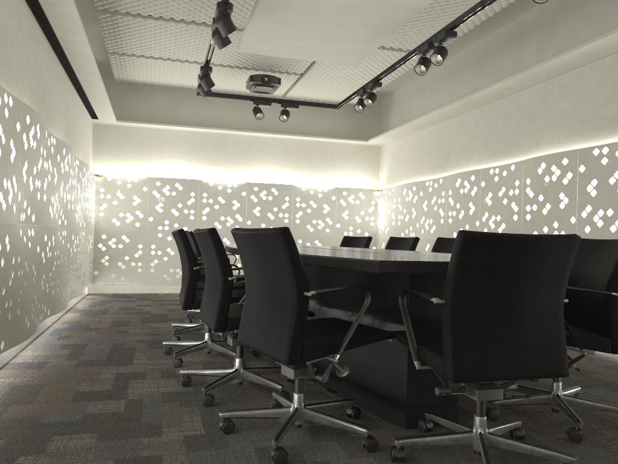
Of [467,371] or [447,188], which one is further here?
[447,188]

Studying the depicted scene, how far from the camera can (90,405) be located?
2234 mm

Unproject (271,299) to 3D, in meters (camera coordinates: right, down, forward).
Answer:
(-0.13, 0.23, 1.84)

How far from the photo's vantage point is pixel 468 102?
4.96m

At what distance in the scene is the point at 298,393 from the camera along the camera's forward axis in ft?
6.43

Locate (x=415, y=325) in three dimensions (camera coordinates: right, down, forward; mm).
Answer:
(411, 360, 2064)

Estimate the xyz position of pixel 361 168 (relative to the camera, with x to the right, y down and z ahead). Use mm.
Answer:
(723, -872, 7331)

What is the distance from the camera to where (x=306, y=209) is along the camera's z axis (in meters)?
6.97

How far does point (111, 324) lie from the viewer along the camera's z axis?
13.8ft

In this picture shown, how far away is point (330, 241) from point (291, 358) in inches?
210

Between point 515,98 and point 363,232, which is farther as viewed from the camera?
point 363,232

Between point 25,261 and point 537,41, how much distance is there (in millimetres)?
4134

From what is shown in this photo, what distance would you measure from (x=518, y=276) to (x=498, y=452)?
68cm

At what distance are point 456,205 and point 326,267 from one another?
122 inches

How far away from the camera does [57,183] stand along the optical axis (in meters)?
3.89

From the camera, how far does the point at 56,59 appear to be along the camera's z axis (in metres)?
4.04

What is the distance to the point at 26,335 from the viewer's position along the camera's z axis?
3024 mm

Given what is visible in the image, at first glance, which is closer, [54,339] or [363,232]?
[54,339]

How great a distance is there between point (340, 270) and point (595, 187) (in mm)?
2211

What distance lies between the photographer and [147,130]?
6.57 m

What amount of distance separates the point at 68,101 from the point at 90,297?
2.31m

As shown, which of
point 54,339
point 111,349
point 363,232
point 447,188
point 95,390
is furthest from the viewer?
point 363,232

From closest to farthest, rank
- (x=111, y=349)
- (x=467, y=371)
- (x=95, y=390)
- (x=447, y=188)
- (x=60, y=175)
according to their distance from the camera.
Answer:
(x=467, y=371) < (x=95, y=390) < (x=111, y=349) < (x=60, y=175) < (x=447, y=188)
